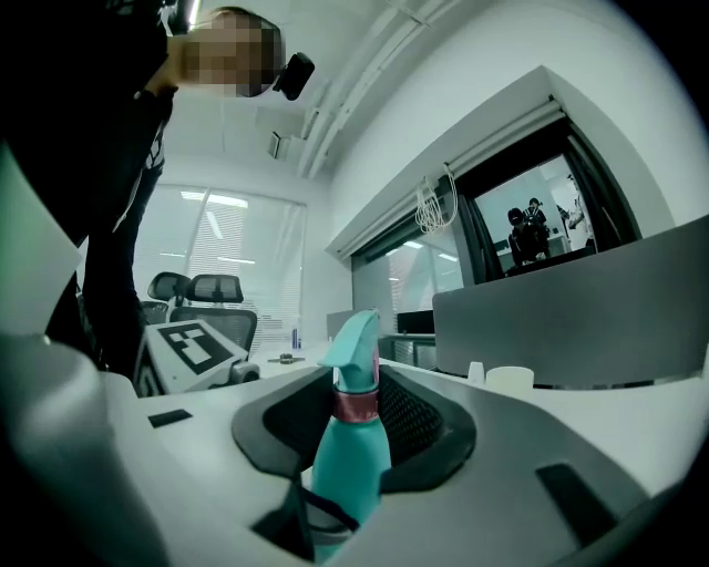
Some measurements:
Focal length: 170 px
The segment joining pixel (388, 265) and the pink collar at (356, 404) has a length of 1.75 metres.
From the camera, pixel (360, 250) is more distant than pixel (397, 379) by 1.87 metres.
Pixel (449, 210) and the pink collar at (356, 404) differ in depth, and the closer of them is the pink collar at (356, 404).
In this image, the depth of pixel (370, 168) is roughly 1.16 metres.
